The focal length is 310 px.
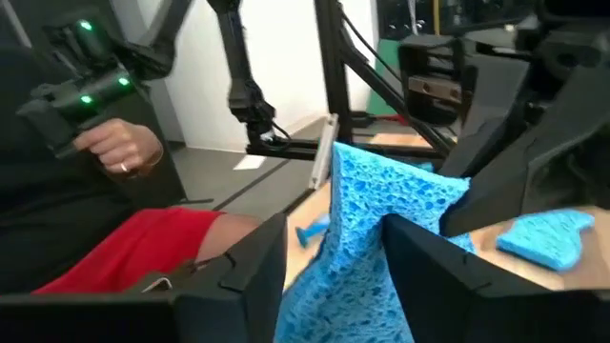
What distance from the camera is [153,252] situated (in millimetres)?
548

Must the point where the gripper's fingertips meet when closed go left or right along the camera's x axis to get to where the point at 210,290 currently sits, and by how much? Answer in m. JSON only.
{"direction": "left", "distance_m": 0.030}

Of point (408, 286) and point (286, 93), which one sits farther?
point (286, 93)

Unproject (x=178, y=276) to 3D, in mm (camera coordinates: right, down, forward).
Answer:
(-146, 116, 337)

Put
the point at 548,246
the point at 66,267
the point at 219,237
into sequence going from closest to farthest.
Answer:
the point at 548,246 → the point at 219,237 → the point at 66,267

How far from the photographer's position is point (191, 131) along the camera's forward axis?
3.393 meters

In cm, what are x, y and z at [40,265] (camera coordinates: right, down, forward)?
(-45.8, 16.0, 51.6)

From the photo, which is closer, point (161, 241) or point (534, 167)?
point (534, 167)

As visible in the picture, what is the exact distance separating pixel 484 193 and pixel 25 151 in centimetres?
67.0

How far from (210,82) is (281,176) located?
122.3cm

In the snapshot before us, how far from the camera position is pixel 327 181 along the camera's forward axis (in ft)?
1.947

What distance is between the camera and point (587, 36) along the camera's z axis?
13.3 centimetres

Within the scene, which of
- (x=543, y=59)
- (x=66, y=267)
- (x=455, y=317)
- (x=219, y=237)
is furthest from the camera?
(x=66, y=267)

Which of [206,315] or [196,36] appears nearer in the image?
[206,315]

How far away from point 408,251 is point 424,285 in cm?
1.1

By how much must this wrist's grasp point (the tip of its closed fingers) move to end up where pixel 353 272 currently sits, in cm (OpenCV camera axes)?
(0.4, 1.8, 0.0)

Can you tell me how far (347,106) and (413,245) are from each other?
52.4 cm

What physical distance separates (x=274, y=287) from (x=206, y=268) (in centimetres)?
2.2

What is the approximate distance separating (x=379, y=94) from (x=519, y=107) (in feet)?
1.336

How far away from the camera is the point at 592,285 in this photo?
0.987 feet

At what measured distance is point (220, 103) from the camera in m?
3.005

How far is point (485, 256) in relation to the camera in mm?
358

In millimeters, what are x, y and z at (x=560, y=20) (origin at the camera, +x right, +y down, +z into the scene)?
(118, -71, 145)

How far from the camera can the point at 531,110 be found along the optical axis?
0.146 m

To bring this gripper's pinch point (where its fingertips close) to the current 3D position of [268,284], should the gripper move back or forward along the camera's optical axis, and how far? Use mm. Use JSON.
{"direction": "back", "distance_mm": 33}

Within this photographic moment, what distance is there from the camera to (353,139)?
62.0cm

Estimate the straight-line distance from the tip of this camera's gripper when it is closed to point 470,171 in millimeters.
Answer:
60
